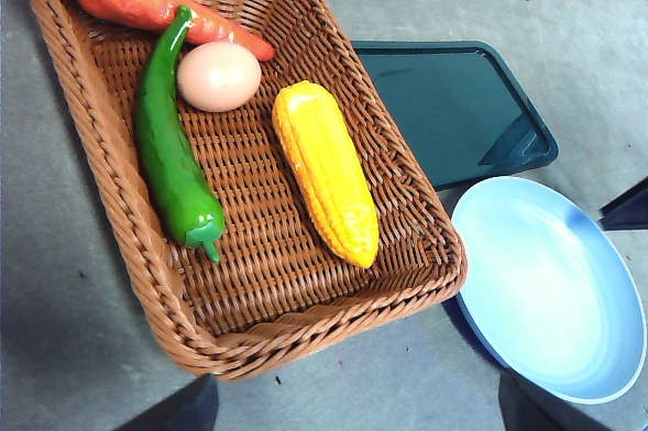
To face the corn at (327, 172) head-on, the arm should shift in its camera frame up.
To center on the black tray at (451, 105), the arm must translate right.
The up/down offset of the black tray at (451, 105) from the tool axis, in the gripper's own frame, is 0.046 m up.
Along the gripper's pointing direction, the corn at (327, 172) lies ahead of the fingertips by 0.216 m.
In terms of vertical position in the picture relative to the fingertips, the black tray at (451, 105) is further up.
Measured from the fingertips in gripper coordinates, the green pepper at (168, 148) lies 0.112 m to the left, 0.032 m up and 0.192 m forward.
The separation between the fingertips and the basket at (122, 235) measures 0.163 m.
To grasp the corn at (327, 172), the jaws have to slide left.
